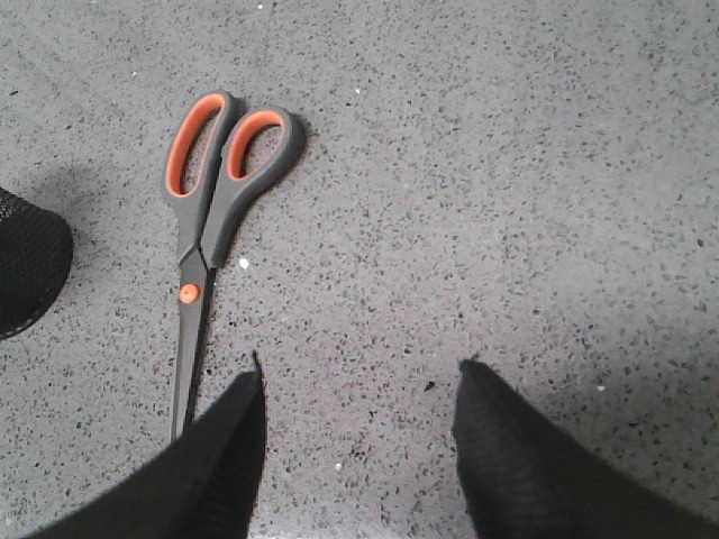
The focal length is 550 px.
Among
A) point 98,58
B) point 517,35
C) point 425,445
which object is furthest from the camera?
point 98,58

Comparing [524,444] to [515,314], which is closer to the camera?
[524,444]

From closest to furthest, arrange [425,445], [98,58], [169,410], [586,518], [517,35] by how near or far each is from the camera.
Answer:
[586,518] → [425,445] → [169,410] → [517,35] → [98,58]

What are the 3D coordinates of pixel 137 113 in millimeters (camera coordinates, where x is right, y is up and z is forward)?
(-142, 90, 348)

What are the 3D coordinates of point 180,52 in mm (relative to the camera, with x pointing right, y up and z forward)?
(-119, 133, 359)

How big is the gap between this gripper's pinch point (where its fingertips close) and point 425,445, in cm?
11.3

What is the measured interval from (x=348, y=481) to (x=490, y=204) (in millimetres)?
133

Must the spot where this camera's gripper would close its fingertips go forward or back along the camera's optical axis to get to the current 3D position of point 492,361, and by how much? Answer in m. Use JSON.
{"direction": "forward", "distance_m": 0.105}

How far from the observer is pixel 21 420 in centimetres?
28.5

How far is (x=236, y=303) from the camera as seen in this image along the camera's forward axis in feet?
0.892

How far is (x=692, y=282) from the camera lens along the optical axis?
0.694 ft

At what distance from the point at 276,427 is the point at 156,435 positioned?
2.41 inches

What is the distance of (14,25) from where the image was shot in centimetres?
43.3

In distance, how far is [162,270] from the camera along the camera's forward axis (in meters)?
0.294

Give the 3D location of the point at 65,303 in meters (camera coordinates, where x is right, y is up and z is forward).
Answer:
(-0.164, -0.025, 0.305)

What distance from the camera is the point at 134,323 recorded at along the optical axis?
28.6 centimetres

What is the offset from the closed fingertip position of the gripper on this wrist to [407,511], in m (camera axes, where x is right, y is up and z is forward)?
(0.016, -0.065, 0.095)

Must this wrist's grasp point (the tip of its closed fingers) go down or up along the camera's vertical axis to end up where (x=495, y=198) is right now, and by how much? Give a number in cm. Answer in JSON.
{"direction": "up", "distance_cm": 5.9}

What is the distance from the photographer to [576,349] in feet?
0.704

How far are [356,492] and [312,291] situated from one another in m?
0.090

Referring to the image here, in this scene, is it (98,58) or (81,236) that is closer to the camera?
(81,236)

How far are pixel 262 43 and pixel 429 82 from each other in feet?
0.381

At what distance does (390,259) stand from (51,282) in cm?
19.1

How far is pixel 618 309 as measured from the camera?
0.708 ft

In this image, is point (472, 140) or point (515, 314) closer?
point (515, 314)

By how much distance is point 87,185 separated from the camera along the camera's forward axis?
1.105ft
